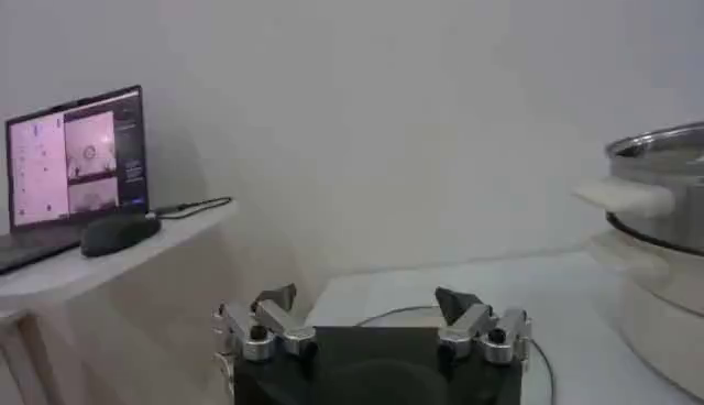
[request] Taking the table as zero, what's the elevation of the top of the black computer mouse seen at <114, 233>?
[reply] About 25.0 cm
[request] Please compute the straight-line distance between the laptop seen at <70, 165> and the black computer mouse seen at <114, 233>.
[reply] About 40.5 cm
